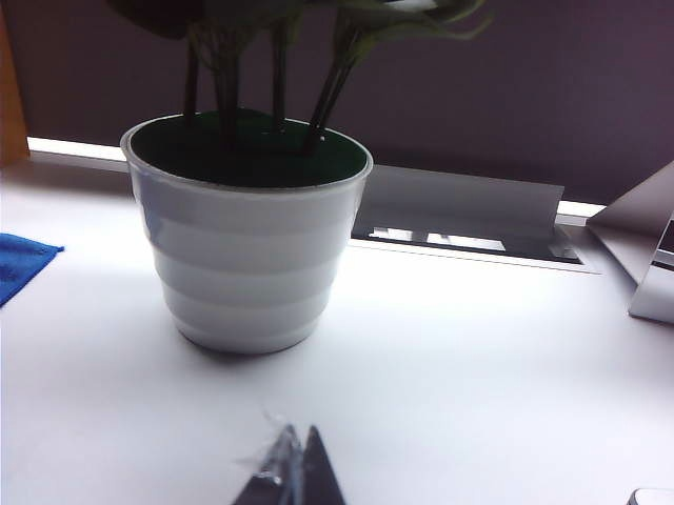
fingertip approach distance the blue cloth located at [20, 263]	28.4 cm
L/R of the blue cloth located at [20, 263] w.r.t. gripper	left
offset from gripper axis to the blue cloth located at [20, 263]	26.9 cm to the left, then 12.5 cm down
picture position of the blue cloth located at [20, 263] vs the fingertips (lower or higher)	higher
